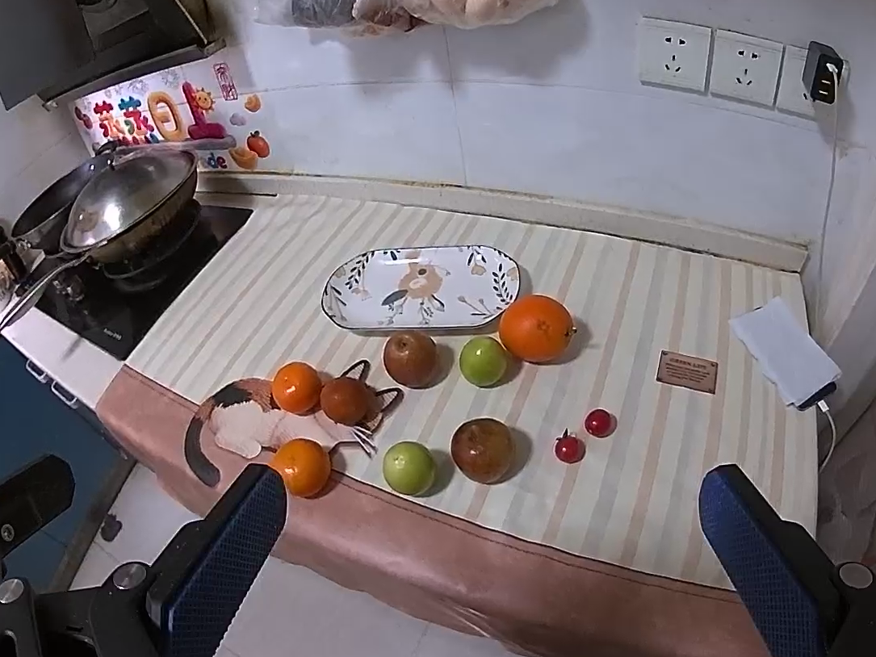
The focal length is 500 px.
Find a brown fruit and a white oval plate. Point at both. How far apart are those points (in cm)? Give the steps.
Brown fruit: pixel (408, 354), depth ≈ 56.2 cm
White oval plate: pixel (395, 289), depth ≈ 70.2 cm
Offset across the image ≈ 9.5 cm
Depth offset = 70.2 − 56.2 = 14.0 cm
Distance = √(offset across the image² + depth offset²) = √(9.5² + 14.0²) = 16.9 cm
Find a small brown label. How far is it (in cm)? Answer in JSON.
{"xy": [677, 369], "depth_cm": 57.6}
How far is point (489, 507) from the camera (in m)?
0.483
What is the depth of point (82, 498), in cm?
116.0
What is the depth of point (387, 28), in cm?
56.3
